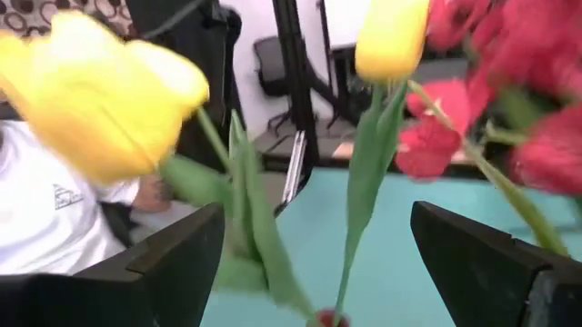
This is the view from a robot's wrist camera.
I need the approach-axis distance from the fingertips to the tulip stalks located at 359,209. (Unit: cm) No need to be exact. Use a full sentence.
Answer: Projected onto the approach axis, the distance from the fingertips to the tulip stalks located at 359,209 comes to 5 cm.
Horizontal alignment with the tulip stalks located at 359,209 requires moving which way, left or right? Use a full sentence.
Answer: The lateral correction needed for the tulip stalks located at 359,209 is to the right.
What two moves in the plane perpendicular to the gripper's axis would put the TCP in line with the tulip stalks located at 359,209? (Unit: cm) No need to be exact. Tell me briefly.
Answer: Go 2 cm right and 3 cm down.
